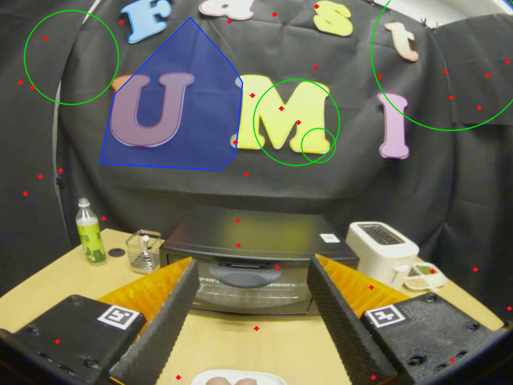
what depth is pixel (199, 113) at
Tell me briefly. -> Somewhere near 69.5 centimeters.
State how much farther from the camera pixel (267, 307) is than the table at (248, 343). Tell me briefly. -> 5.5 centimeters, approximately.
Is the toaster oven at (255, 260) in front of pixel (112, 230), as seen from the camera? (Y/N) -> Y
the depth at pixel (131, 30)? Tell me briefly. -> Close to 59.8 centimeters.
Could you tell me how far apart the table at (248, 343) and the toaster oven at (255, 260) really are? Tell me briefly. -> Close to 19.3 centimeters.
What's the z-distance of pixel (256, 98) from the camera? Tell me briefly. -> Somewhere near 71.7 centimeters.
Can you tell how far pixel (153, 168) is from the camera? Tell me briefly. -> 69.3 centimeters or so.
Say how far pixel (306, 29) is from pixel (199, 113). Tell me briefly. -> Estimated: 62.5 centimeters.
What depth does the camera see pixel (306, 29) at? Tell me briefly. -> It's 69.0 centimeters away.
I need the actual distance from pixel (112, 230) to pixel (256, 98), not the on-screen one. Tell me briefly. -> Close to 74.9 centimeters.
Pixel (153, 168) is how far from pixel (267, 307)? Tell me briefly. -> That's roughly 58.7 centimeters.
